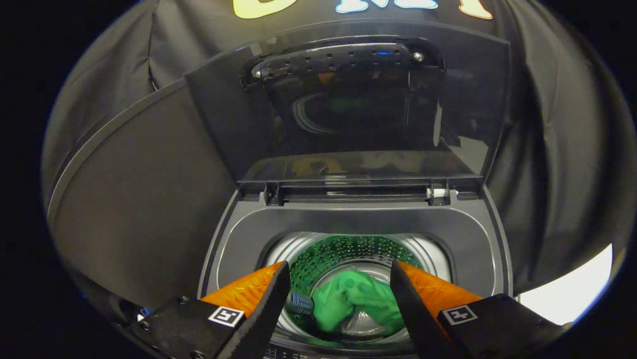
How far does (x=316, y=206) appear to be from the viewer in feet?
0.941

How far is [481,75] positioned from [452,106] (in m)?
0.059

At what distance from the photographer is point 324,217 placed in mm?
289

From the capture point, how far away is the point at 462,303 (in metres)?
0.061

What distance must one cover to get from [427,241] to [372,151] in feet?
0.591

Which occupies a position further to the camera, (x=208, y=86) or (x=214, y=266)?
(x=214, y=266)

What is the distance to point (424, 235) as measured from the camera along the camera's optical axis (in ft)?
0.878

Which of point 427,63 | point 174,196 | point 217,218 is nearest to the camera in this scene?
point 427,63

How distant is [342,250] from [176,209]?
25.8cm

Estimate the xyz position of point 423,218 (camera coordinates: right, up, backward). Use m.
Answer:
(0.143, -0.062, -0.246)

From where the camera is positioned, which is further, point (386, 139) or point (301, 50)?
point (386, 139)

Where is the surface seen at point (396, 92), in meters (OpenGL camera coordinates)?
(0.077, 0.104, -0.178)

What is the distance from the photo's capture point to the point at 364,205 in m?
0.270

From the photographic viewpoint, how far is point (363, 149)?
0.242 meters

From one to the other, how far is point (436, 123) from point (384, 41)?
0.389ft

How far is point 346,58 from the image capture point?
16.0 cm

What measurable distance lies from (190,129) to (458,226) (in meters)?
0.407

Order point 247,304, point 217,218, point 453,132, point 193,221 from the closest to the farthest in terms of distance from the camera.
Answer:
1. point 247,304
2. point 453,132
3. point 193,221
4. point 217,218

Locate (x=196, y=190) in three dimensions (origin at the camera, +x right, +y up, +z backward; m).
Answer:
(-0.184, -0.019, -0.263)

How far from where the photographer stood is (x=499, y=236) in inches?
6.33

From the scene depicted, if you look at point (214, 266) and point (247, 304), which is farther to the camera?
point (214, 266)

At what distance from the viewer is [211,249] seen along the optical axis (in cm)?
25.1

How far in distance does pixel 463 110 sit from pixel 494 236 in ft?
0.591
